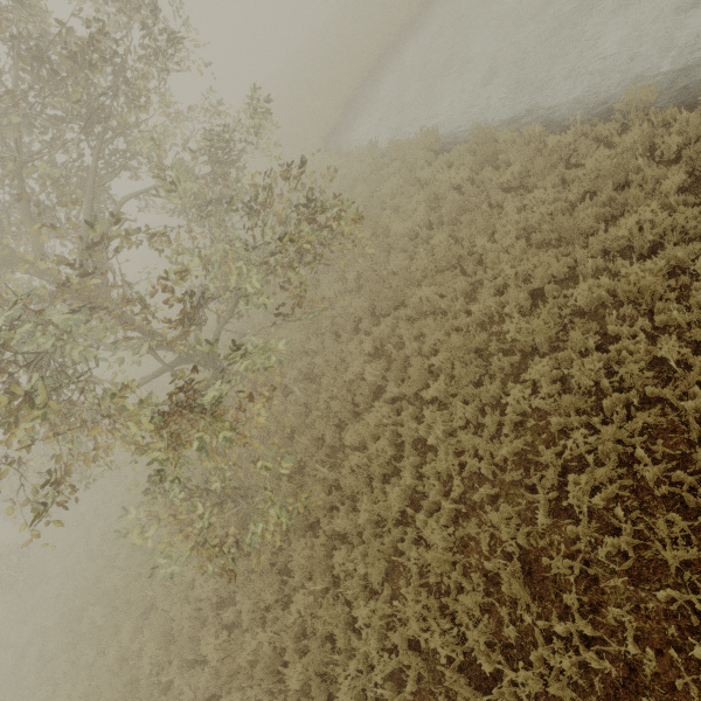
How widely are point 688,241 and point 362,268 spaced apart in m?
7.23

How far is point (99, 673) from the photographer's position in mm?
9786

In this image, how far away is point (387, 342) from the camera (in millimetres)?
9163

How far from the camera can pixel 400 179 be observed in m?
11.9

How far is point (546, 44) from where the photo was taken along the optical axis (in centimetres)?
1166

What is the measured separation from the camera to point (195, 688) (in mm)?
7505

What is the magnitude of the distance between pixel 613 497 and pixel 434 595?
9.93 feet

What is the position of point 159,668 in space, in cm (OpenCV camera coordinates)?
(-449, 748, 856)

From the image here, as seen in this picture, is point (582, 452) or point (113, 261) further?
point (113, 261)

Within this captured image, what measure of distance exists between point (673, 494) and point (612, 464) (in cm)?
67

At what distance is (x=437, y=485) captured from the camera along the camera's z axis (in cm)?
641

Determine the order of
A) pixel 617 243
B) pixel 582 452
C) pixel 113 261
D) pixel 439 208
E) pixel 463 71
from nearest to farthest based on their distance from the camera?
pixel 582 452 → pixel 617 243 → pixel 439 208 → pixel 463 71 → pixel 113 261

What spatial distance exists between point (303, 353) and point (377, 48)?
61.7ft

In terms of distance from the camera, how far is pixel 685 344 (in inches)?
214

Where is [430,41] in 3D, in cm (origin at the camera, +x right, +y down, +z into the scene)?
(361, -1405, 1731)

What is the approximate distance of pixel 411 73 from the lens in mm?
16965

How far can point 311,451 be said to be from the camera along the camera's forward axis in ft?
29.1

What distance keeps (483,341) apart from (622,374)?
2398 millimetres

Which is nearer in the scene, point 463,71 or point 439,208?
point 439,208

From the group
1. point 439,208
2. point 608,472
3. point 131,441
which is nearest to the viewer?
point 131,441

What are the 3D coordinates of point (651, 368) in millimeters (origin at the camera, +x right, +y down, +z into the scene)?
(4385, 271, 5575)

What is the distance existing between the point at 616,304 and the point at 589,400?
1.94 m
